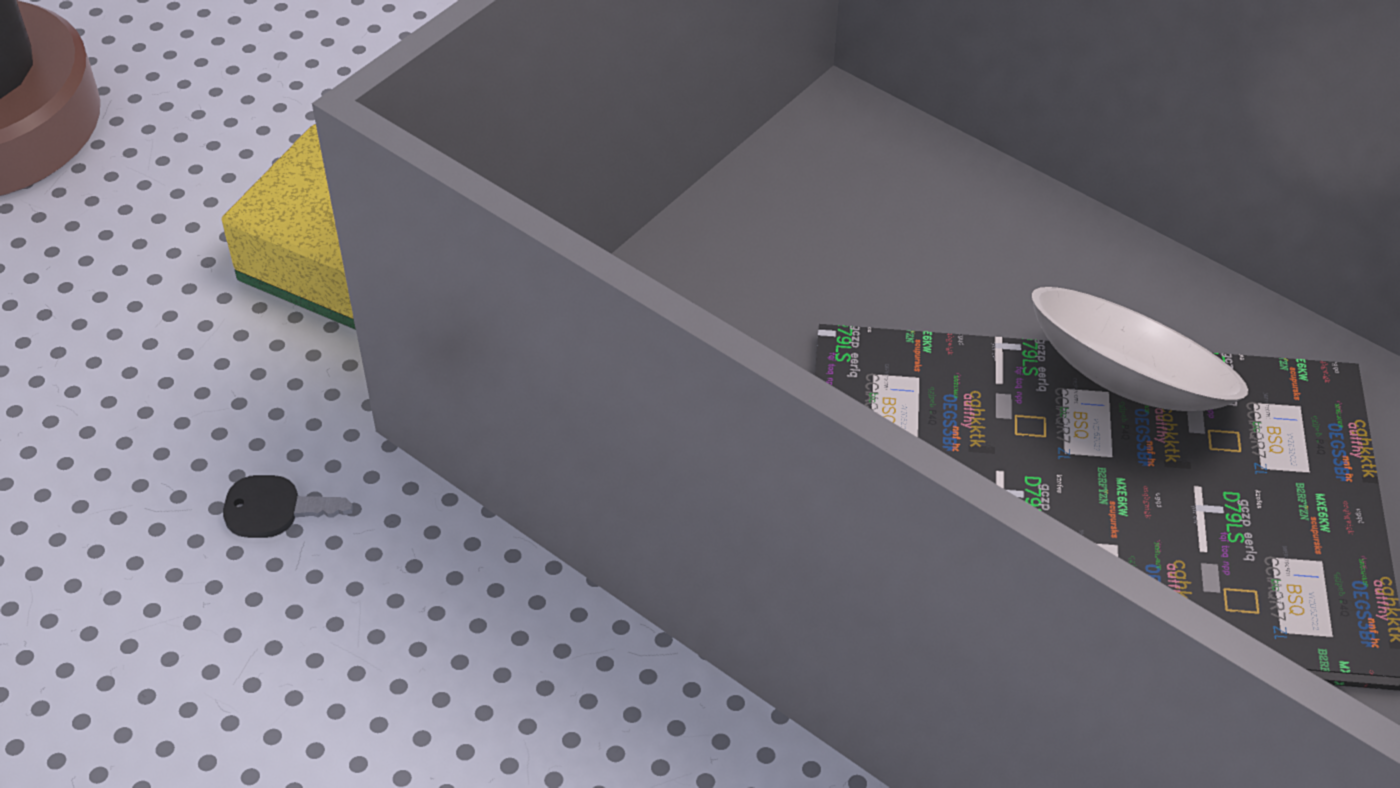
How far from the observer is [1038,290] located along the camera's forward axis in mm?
748

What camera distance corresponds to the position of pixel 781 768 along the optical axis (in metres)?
0.661

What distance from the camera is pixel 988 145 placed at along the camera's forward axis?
2.826 feet

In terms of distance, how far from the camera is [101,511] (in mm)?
730

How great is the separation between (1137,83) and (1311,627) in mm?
235

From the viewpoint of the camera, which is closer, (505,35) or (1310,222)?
(505,35)

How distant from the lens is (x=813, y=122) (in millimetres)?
871

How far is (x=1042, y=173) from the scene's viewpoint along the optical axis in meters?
0.850

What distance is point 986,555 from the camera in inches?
20.97

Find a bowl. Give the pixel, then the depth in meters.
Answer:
(1135, 350), 0.767 meters

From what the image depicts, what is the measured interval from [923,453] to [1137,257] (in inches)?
12.52

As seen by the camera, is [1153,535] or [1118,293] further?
[1118,293]

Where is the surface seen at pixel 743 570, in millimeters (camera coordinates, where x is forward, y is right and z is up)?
(629, 14, -58)

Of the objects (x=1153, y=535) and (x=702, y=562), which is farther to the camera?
(x=1153, y=535)

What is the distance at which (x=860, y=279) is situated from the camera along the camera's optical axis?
0.807 m

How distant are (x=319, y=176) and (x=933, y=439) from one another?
27.6cm

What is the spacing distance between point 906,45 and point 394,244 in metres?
0.304

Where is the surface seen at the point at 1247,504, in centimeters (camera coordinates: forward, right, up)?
(72.0, 20.6, -4.2)
